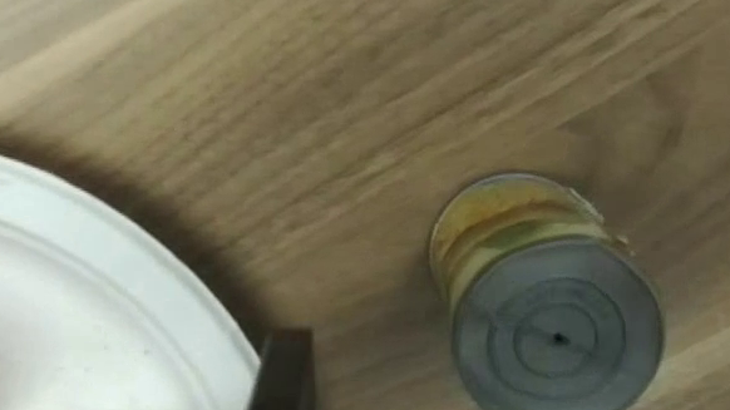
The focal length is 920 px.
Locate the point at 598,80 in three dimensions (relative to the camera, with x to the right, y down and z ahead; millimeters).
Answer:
(61, -32, 240)

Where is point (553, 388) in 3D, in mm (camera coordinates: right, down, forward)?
(40, 39, 194)

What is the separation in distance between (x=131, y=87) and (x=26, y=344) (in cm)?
7.8

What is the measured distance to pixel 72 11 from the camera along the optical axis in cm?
23.4

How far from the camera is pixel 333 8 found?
0.234m

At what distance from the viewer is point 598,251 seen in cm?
18.7

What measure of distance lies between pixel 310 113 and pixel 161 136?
3.9 centimetres

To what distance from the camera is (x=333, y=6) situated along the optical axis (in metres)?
0.234

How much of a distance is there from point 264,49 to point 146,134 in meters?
0.038

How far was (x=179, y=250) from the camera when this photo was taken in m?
0.251

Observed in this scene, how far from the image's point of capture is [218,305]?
0.774 feet

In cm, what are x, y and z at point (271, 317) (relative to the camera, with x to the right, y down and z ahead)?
(-2.6, 3.2, 25.7)

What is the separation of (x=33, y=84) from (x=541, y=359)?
0.145 meters

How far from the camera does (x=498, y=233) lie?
203 mm

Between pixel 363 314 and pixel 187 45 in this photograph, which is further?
pixel 363 314

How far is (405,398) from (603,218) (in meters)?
0.076

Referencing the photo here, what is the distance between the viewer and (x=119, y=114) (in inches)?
9.47

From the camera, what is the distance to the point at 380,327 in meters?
0.258

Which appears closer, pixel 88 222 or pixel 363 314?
pixel 88 222

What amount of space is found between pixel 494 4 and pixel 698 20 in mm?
53
